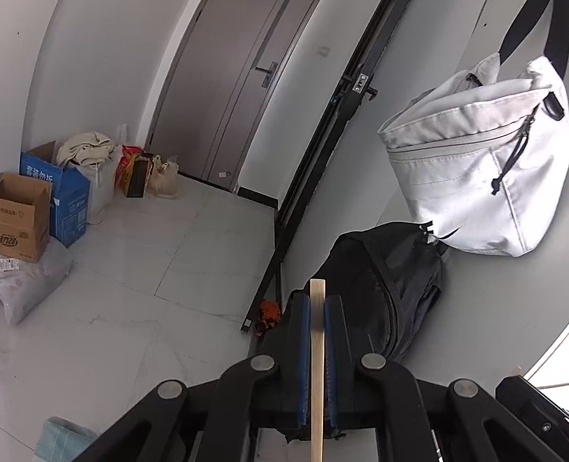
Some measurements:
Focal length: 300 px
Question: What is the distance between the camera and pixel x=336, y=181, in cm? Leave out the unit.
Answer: 114.9

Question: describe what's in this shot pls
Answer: A room with a pale tiled floor, a closed grey door, boxes and bags along the left, black and white bags hanging on the right, and a light wooden stick at the dark gripper fingers.

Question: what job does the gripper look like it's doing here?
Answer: It seems to be holding or moving a thin, light-coloured stick upright.

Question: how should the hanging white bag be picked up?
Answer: By its black strap, gently.

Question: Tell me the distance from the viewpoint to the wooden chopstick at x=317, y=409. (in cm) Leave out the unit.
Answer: 10.5

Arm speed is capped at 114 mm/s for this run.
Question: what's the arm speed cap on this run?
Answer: The arm speed is capped at 114 mm/s.

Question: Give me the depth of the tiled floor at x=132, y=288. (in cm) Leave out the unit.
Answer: 106.8

